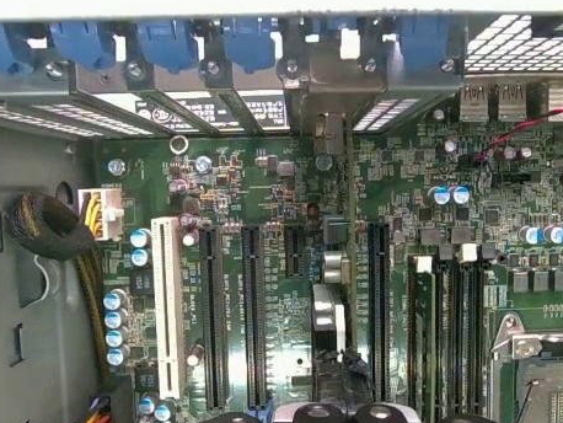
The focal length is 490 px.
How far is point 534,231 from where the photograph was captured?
0.23 meters

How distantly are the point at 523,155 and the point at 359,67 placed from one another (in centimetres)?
13.1

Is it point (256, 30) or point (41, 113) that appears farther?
point (41, 113)

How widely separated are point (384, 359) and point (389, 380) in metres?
0.01

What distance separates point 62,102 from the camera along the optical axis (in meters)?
0.14

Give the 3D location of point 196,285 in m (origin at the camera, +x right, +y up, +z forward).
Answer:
(-0.041, -0.036, 0.239)

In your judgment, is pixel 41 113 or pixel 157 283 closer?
pixel 41 113

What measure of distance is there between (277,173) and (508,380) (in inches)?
6.16

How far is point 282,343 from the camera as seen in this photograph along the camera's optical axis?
239 mm

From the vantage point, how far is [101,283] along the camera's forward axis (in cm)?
24.0

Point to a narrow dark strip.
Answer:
[333,293]

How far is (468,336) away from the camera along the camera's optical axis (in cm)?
23.4

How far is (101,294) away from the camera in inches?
9.47

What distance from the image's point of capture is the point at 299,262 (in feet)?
0.77

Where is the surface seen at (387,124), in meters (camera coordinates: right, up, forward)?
(0.046, 0.037, 0.206)

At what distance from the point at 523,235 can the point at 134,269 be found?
190mm

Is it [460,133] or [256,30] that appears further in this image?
[460,133]

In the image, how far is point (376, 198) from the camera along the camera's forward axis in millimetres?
235
